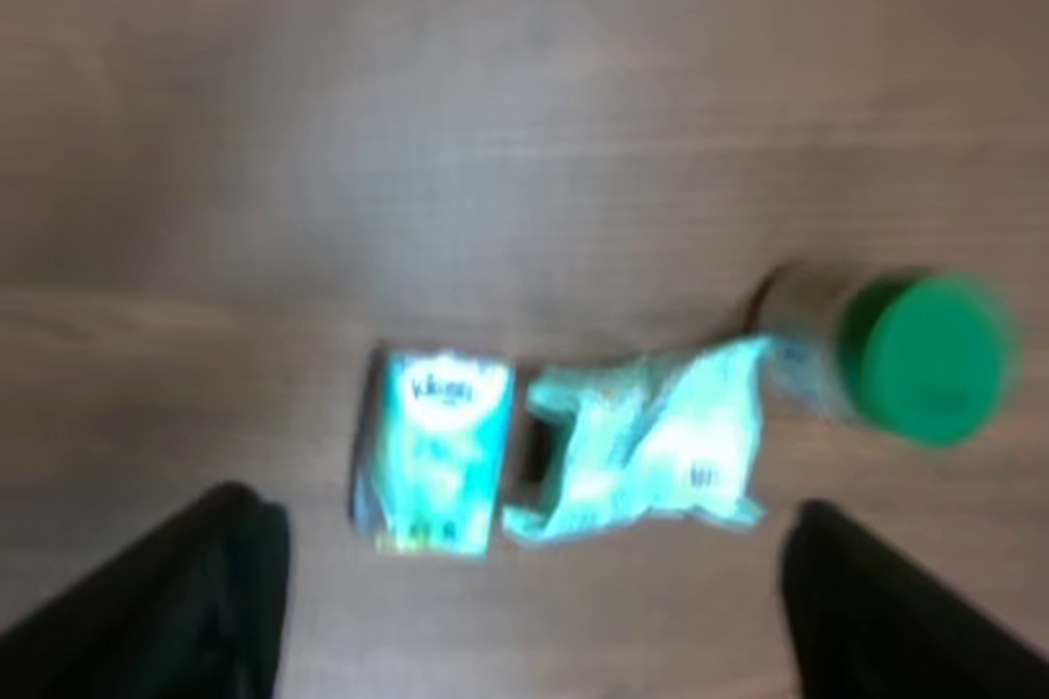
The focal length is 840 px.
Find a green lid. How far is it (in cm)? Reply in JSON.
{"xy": [926, 346], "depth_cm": 31.0}
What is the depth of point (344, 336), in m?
0.33
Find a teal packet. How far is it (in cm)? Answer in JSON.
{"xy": [439, 390], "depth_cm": 31.9}
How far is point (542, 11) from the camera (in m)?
0.35
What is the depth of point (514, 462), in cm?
35.4
